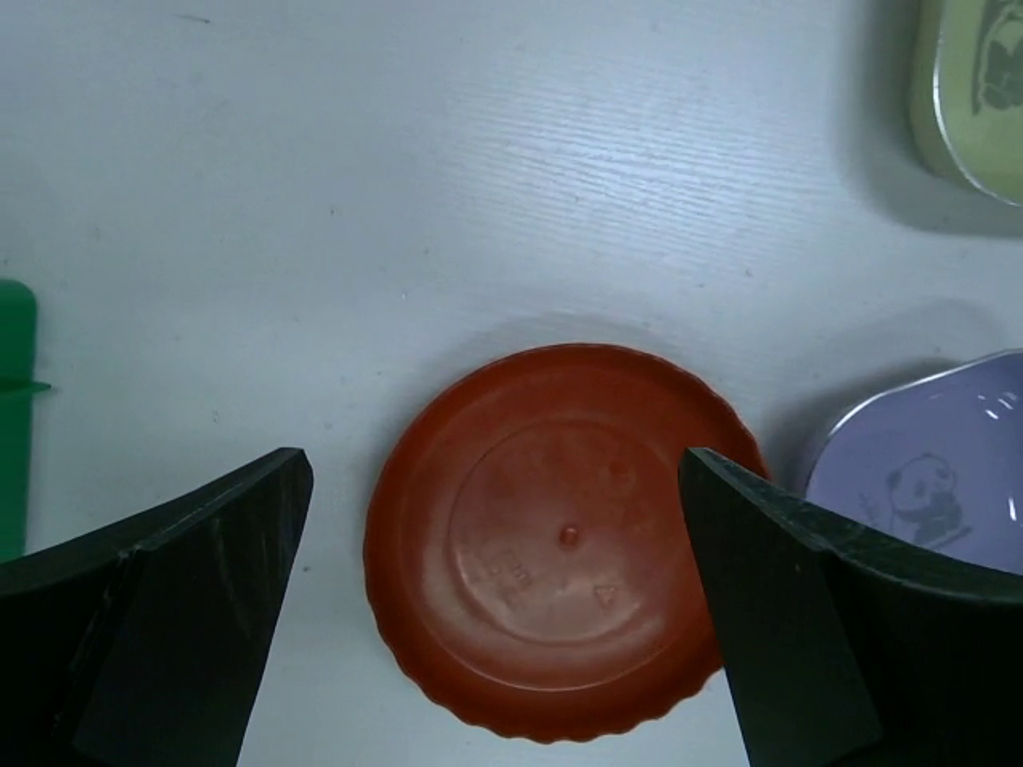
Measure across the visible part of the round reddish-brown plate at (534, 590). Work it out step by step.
Real size: about 17.2 cm
Edges: (510, 736), (601, 345)
Apparent size = sqrt((601 - 510)^2 + (736 - 345)^2) = 401 px
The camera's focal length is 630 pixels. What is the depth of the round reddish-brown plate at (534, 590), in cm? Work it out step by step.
Distance = focal length * real size / apparent size = 630 * 17.2 / 401 = 27.0 cm
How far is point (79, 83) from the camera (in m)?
0.227
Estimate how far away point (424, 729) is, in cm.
28.1
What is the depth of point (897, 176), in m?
0.268
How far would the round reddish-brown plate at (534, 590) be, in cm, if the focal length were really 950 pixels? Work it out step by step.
Distance = focal length * real size / apparent size = 950 * 17.2 / 401 = 40.7 cm
